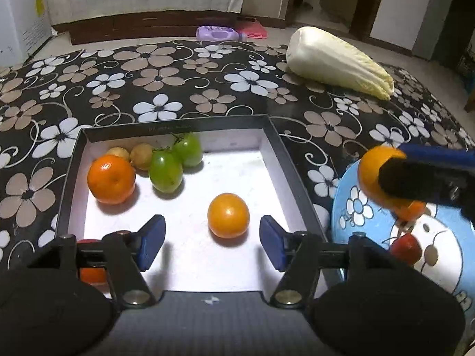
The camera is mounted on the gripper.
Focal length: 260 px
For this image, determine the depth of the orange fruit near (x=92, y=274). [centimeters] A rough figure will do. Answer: 14 centimeters
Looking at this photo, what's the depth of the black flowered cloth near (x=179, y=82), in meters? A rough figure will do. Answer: 0.34 meters
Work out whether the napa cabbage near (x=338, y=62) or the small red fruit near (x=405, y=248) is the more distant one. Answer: The napa cabbage
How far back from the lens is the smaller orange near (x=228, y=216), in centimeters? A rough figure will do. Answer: 17 centimeters
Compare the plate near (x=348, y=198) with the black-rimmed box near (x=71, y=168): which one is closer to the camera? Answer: The black-rimmed box
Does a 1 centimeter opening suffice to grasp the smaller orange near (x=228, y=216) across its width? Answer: No
